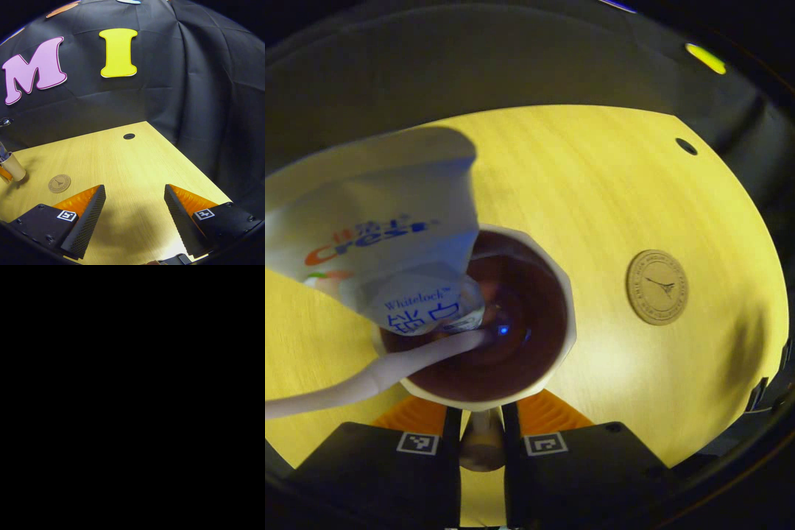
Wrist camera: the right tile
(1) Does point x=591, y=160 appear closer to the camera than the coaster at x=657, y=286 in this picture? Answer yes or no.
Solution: No
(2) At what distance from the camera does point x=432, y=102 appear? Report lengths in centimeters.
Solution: 21.9cm
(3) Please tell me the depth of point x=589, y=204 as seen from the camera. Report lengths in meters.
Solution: 0.266m
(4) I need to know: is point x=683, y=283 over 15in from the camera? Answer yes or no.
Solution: No
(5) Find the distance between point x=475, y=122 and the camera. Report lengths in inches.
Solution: 11.4in
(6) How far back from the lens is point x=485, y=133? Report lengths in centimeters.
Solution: 28.2cm
